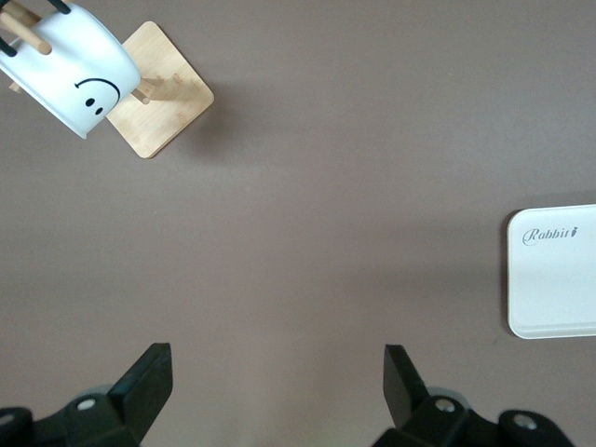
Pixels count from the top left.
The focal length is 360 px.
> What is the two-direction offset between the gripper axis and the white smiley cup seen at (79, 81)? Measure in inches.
Left: 7.3 inches and up: 6.9 inches
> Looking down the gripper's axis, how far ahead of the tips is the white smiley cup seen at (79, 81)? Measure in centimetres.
About 16.5 centimetres
